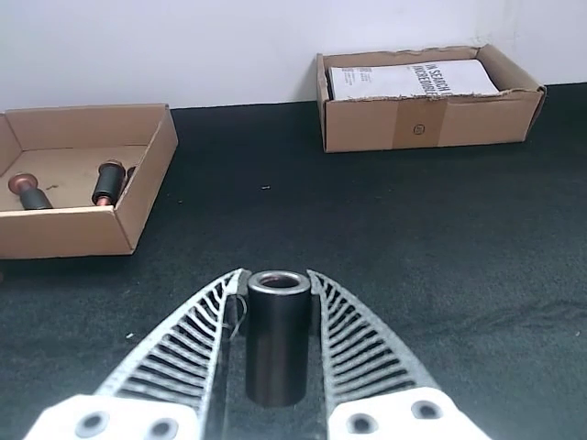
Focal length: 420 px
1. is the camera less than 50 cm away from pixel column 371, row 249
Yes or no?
yes
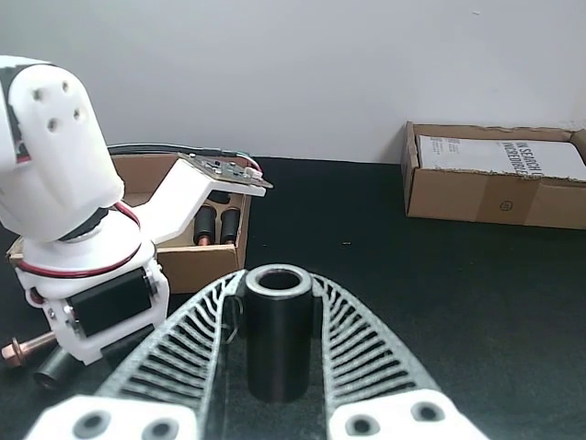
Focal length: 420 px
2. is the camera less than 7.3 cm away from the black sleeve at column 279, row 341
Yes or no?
no
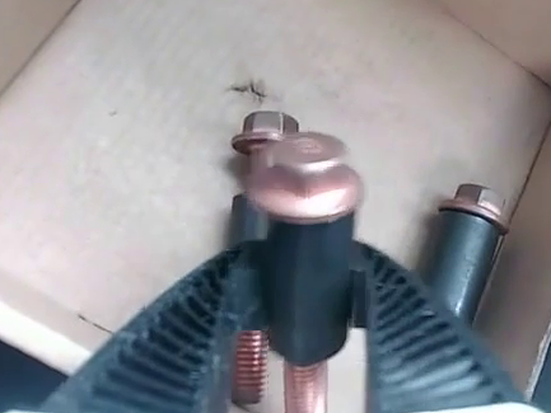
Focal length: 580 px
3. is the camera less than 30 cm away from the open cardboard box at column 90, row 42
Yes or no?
yes
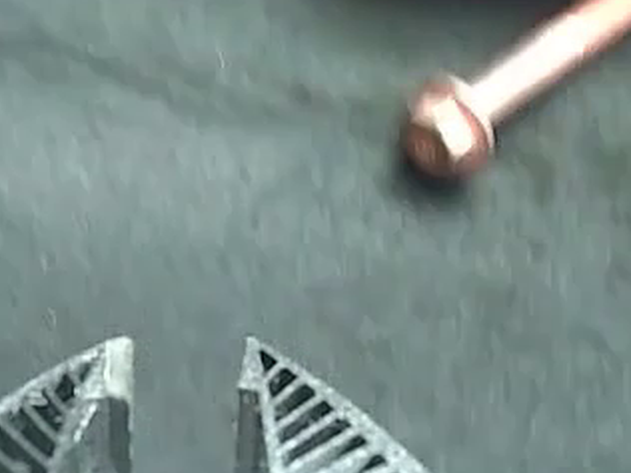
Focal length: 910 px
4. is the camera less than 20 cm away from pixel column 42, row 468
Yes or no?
yes
